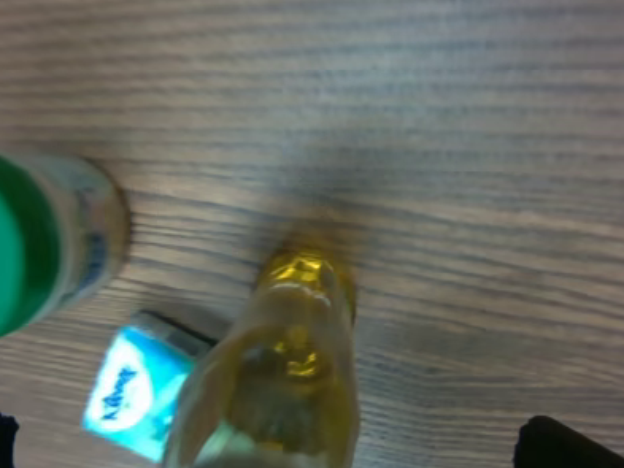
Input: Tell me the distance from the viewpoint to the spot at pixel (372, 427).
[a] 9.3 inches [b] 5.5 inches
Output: a
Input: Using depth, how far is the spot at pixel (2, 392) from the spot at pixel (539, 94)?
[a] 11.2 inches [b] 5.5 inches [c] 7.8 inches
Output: a
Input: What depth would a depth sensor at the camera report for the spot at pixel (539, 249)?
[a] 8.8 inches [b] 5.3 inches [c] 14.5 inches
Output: a
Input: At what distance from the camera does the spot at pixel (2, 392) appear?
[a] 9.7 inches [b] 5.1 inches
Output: a
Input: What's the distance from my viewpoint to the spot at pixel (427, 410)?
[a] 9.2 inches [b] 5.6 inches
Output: a
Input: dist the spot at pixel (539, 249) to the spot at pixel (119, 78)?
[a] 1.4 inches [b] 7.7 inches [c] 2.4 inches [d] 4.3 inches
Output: b
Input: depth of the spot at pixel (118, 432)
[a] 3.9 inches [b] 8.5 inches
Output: b
